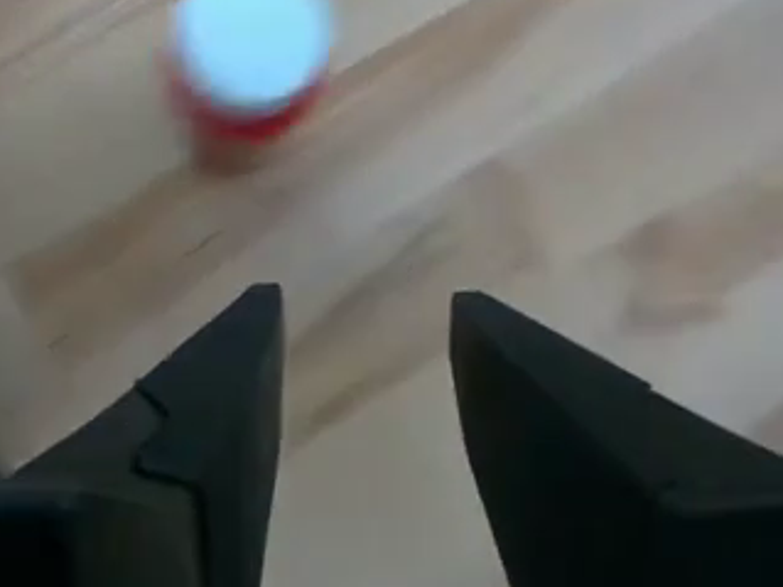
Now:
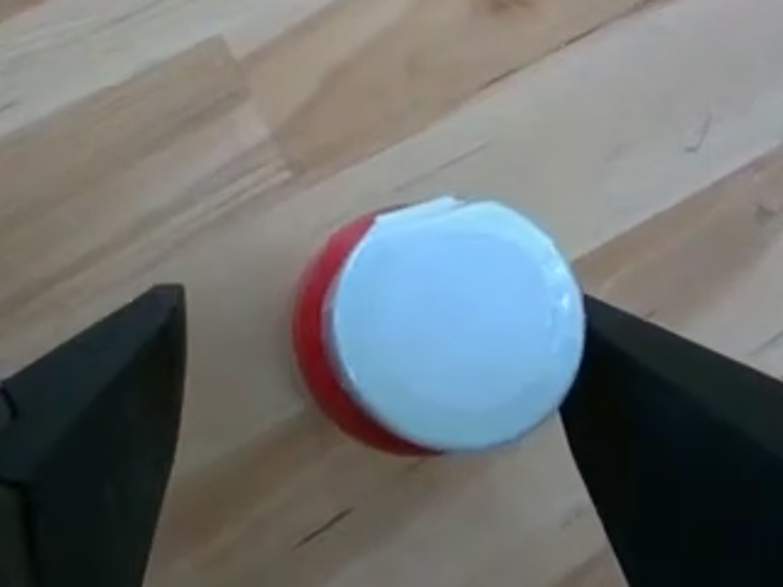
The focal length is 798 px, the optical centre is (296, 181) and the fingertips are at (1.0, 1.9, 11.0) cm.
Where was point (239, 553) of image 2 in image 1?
[139, 267]
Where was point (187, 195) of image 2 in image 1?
[86, 7]
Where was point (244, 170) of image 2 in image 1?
out of view
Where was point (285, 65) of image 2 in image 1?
out of view
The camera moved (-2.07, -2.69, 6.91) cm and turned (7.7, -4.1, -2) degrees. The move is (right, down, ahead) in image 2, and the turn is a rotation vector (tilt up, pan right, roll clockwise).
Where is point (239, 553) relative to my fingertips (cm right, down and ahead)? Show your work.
In image 1: (139, 267)
Lens distortion: small
Corrected for the turn = (139, 267) rotated by (-7.7, 4.1, 2) degrees = (190, 371)
Shift in y = 371 - 553 = -182 px
Pixels from centre = 371 - 181 = 190 px
Depth = (focal length * move down - pixels from centre * move ahead) / shift = (798 * (-2.69) - 190 * 6.91) / (-182) = (-2146.62 - 1312.9) / (-182) = -3459.52 / (-182) = 19.0 cm
Right of the camera = (x - centre x) * depth / focal length = (239 - 296) * 19.0 / 798 = -1.4 cm
Down from the camera = (y - centre y) * depth / focal length = (553 - 181) * 19.0 / 798 = 8.9 cm
From the fingertips = (right, down, depth) - fingertips = (-1.4, 8.9, 19.0) - (1.0, 1.9, 11.0) = (-2.4, 7.0, 8.0) cm
Would the fingertips close on that exact spot? no
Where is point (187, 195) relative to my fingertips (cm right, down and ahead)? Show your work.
In image 1: (86, 7)
Lens distortion: small
Corrected for the turn = (86, 7) rotated by (-7.7, 4.1, 2) degrees = (154, 113)
Shift in y = 113 - 195 = -82 px
Pixels from centre = 113 - 181 = -68 px
Depth = (focal length * move down - pixels from centre * move ahead) / shift = (798 * (-2.69) - (-68) * 6.91) / (-82) = (-2146.62 - (-469.88)) / (-82) = -1676.74 / (-82) = 20.4 cm
Right of the camera = (x - centre x) * depth / focal length = (187 - 296) * 20.4 / 798 = -2.8 cm
Down from the camera = (y - centre y) * depth / focal length = (195 - 181) * 20.4 / 798 = 0.4 cm
From the fingertips = (right, down, depth) - fingertips = (-2.8, 0.4, 20.4) - (1.0, 1.9, 11.0) = (-3.8, -1.5, 9.4) cm
Would the fingertips close on that exact spot? no
